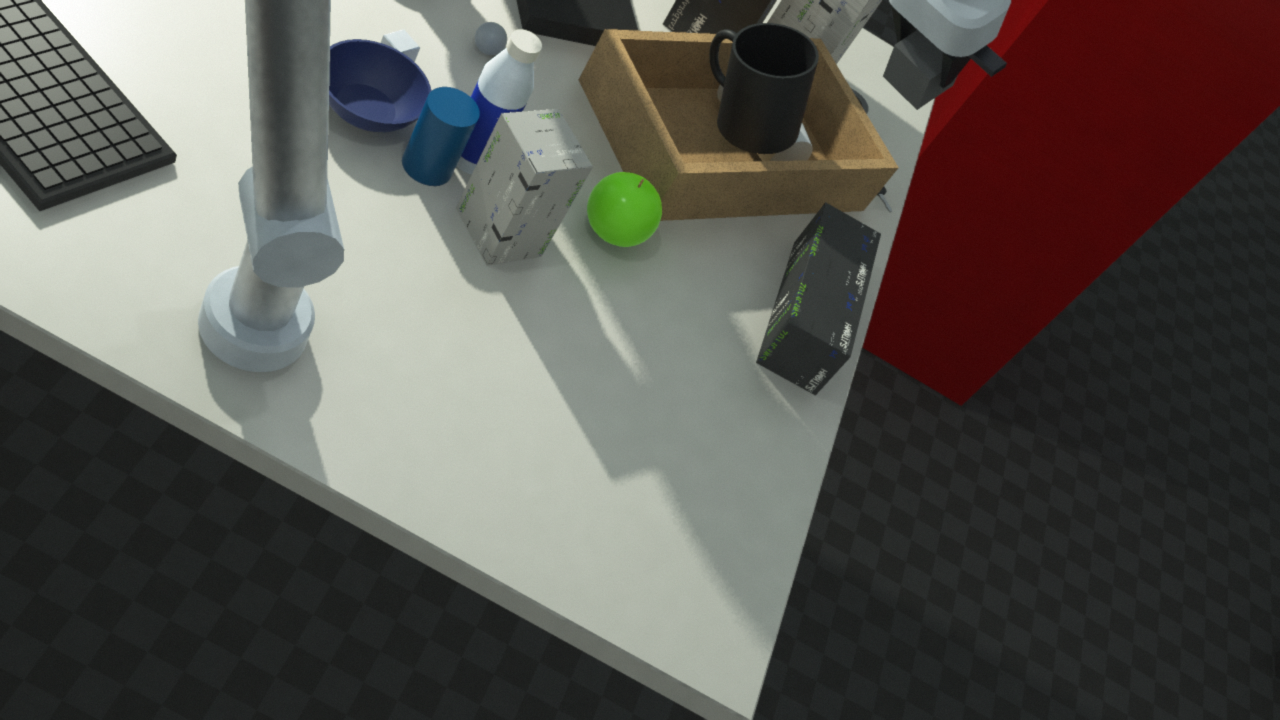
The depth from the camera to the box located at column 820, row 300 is 1.35 meters.
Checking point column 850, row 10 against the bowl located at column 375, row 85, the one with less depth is the bowl located at column 375, row 85.
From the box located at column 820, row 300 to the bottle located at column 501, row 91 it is 0.37 meters.
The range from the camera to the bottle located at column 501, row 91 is 1.27 meters.
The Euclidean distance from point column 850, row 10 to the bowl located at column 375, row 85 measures 0.57 meters.
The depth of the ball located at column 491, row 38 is 1.44 meters.
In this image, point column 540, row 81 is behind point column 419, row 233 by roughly 0.20 meters.
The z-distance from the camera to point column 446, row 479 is 1.14 meters.
